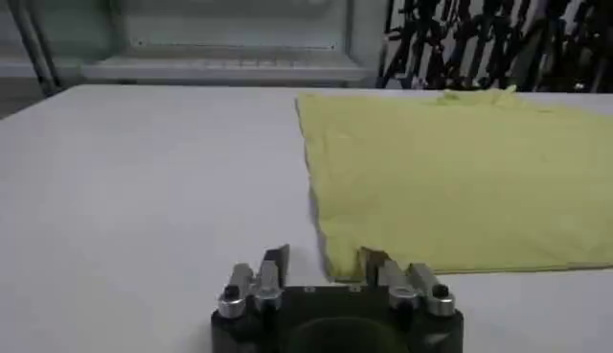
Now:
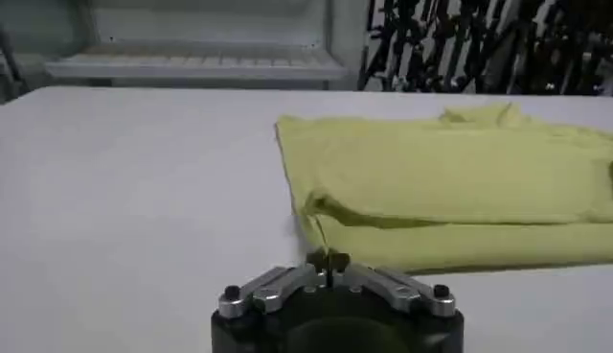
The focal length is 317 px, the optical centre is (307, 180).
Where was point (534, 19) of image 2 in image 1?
[562, 17]
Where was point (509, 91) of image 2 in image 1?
[534, 90]
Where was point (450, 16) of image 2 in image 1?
[472, 16]
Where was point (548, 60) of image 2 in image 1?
[577, 60]
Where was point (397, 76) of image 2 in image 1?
[416, 77]
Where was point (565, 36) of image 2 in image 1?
[596, 35]
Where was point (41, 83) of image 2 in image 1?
[74, 83]
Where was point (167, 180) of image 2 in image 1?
[188, 168]
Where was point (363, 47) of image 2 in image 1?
[381, 49]
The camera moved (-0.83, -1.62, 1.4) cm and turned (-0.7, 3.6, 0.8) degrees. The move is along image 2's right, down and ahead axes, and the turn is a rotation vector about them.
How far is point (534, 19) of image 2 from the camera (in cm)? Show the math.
Same point in image 1: (562, 17)
Lens distortion: small
Corrected for the turn = (562, 17) rotated by (0.7, -3.6, -0.8) degrees = (530, 16)
Parallax in x = 530 - 534 = -4 px, too small to triangulate
Depth ~ 127.2 cm
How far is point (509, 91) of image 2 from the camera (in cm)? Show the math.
Same point in image 1: (534, 90)
Lens distortion: small
Corrected for the turn = (534, 90) rotated by (0.7, -3.6, -0.8) degrees = (505, 87)
Parallax in x = 505 - 509 = -4 px, too small to triangulate
Depth ~ 129.7 cm
